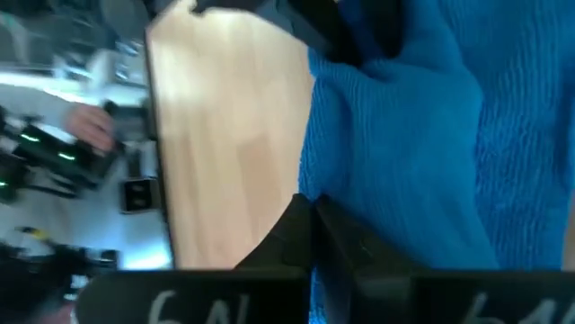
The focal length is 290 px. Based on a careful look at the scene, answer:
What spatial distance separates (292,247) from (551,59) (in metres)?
0.101

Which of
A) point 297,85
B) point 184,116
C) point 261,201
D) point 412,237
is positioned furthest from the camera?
point 184,116

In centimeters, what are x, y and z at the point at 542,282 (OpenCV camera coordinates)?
(3.0, 1.4, 3.4)

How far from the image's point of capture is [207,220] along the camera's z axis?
0.313m

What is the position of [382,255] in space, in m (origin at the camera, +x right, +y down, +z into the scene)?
(0.020, 0.020, 0.063)

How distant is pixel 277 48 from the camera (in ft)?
0.672

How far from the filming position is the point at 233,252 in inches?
10.72

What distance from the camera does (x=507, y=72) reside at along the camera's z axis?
9.8cm

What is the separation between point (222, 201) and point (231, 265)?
0.203 ft

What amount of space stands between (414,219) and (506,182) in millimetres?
38

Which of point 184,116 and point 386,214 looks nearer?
point 386,214

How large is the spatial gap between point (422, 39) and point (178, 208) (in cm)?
35.2

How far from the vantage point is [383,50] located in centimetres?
11.6

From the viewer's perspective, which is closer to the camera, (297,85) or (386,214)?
(386,214)

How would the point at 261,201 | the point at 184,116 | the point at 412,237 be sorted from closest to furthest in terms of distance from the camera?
1. the point at 412,237
2. the point at 261,201
3. the point at 184,116

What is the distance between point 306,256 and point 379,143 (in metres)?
0.050

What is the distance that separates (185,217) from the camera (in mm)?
364

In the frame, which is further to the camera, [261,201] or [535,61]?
[261,201]

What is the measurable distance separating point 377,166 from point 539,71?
2.38 inches

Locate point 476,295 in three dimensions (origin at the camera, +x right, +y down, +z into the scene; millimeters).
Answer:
(23, 16, 35)

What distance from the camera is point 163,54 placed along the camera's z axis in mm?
388

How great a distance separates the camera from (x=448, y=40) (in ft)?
0.348

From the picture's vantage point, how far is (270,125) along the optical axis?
0.708ft
